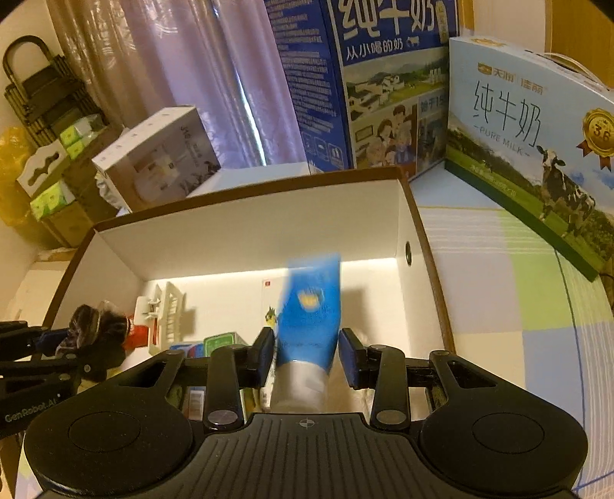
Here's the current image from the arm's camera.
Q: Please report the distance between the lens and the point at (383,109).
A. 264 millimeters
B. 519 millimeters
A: A
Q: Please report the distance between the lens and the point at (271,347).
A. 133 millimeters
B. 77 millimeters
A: A
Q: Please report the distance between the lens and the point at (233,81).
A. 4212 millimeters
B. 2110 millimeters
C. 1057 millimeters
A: C
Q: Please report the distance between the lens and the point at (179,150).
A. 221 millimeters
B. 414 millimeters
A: B
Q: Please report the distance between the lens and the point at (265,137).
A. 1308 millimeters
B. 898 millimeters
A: A
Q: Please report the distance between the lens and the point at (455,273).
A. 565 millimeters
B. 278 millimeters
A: B
